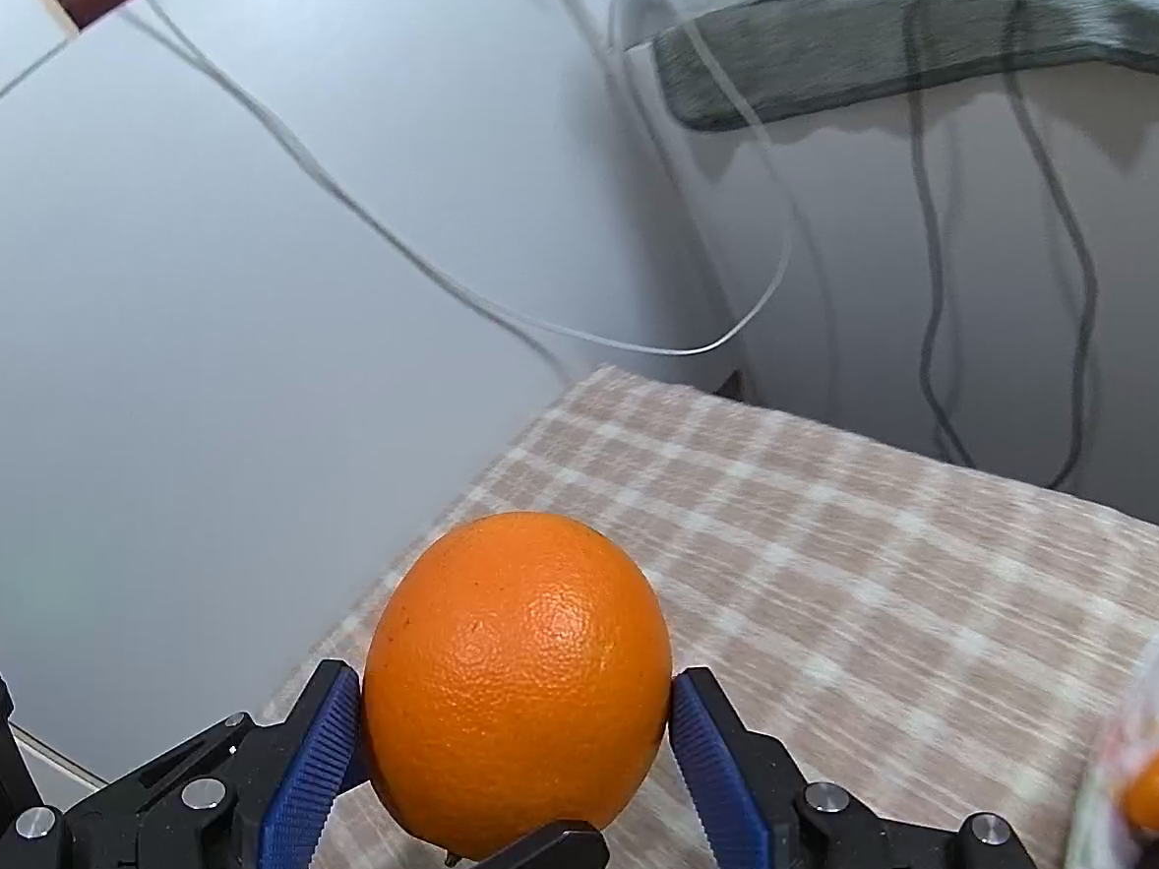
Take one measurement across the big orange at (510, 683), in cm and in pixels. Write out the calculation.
True size ≈ 5.8 cm
Endpoints: (364, 698), (670, 668)
Apparent size = √((670 − 364)² + (698 − 668)²) = 307 px
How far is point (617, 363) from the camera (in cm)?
45.6
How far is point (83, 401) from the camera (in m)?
0.259
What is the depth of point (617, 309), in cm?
44.3
